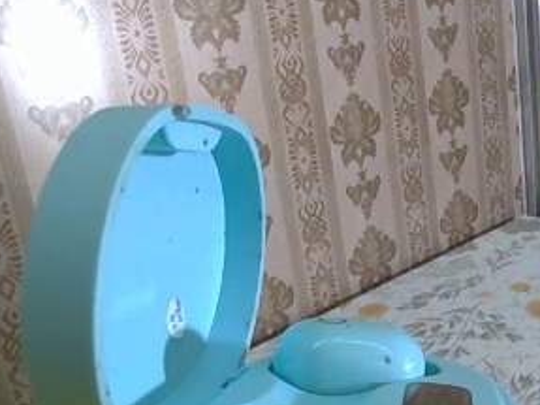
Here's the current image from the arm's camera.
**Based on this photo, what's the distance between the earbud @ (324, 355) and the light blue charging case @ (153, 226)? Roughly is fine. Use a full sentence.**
As the crow flies, the earbud @ (324, 355) to the light blue charging case @ (153, 226) is 0.03 metres.

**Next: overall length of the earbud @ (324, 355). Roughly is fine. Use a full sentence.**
The longest visible dimension of the earbud @ (324, 355) is 0.02 metres.

